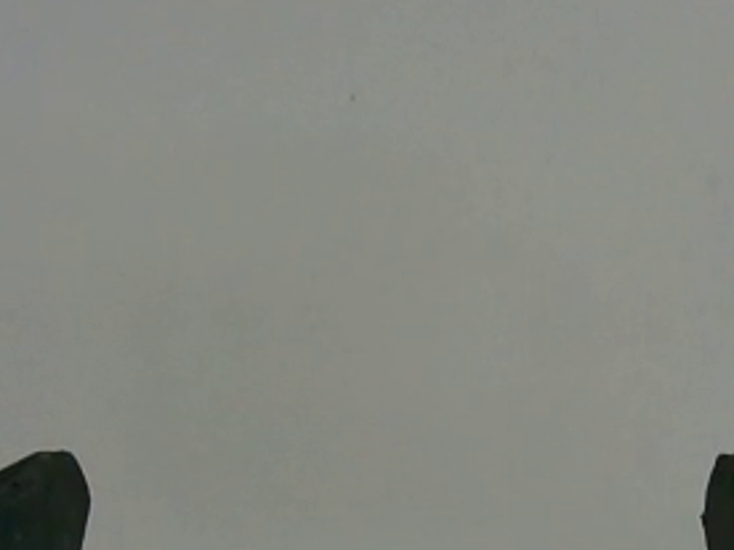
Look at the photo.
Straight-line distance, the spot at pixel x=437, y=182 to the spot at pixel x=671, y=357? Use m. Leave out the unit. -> 0.113
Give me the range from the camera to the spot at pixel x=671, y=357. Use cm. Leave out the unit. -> 34.7
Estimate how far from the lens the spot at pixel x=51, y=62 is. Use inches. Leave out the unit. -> 18.8
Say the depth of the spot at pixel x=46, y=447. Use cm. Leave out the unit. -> 38.7
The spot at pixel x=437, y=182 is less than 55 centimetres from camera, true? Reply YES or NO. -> YES
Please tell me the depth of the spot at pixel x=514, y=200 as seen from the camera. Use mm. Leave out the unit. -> 390
